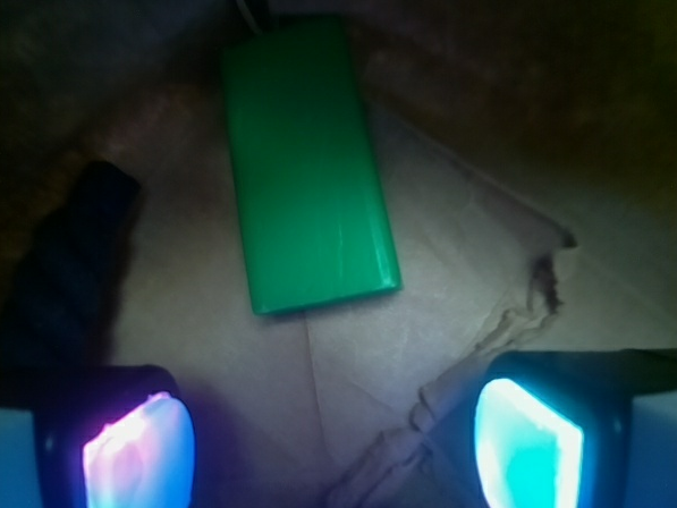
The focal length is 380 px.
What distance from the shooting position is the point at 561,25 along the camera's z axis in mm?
75

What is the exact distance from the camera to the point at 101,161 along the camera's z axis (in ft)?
0.270

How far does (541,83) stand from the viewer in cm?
8.4

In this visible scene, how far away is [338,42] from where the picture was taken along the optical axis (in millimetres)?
83

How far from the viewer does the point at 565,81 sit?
81mm

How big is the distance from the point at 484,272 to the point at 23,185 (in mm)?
104

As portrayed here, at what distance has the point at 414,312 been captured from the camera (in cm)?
8.3

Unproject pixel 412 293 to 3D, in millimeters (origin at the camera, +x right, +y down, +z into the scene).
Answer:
(16, 9, 84)

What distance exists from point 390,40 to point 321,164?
0.128 feet

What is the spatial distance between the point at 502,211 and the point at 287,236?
50mm

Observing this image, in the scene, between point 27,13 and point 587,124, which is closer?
point 27,13

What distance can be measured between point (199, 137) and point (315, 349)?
0.191 ft

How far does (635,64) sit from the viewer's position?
0.072 metres

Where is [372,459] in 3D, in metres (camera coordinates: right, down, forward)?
(0.007, 0.043, 0.077)

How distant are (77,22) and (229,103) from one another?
0.034 meters

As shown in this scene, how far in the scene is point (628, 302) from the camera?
0.084m

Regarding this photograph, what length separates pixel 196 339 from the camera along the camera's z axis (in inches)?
3.21

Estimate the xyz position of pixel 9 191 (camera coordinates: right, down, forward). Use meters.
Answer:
(-0.072, -0.014, 0.073)

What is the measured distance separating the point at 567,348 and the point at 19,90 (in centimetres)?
12.7

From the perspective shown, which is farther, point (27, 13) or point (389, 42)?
point (389, 42)
